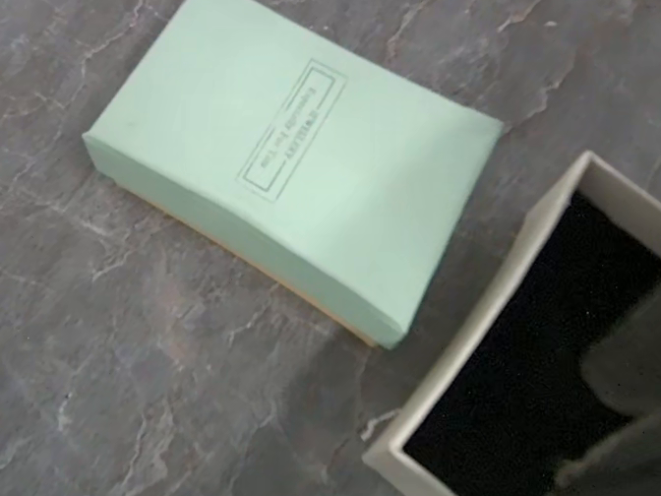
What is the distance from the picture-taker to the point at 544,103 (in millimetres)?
189

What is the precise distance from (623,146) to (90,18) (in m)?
0.153

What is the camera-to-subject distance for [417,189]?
0.145 m

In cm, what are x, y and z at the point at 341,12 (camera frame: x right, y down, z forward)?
(0.3, -6.6, 19.2)

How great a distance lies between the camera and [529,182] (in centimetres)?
18.1

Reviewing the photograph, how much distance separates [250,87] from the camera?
0.486ft

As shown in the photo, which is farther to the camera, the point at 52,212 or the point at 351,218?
the point at 52,212

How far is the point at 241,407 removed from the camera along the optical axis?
0.156 m

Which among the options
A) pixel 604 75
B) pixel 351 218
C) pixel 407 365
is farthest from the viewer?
pixel 604 75

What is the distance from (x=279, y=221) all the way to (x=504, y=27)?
100mm

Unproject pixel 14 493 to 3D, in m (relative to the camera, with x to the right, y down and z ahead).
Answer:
(-0.070, 0.050, 0.145)

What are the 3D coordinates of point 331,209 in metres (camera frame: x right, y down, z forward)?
(-0.001, -0.008, 0.142)

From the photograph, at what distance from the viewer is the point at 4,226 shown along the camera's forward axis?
162mm

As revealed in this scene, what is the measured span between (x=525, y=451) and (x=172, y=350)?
7.8 cm

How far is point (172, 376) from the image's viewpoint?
156 millimetres

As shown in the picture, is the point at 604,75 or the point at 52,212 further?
the point at 604,75

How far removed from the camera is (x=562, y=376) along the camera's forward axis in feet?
0.477

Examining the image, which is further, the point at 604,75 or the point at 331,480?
the point at 604,75

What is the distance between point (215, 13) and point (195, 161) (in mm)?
38

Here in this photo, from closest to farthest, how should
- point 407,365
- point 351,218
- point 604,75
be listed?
1. point 351,218
2. point 407,365
3. point 604,75

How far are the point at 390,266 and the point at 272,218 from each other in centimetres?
2.5

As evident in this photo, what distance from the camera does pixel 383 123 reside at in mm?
148

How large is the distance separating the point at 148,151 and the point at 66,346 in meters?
0.050
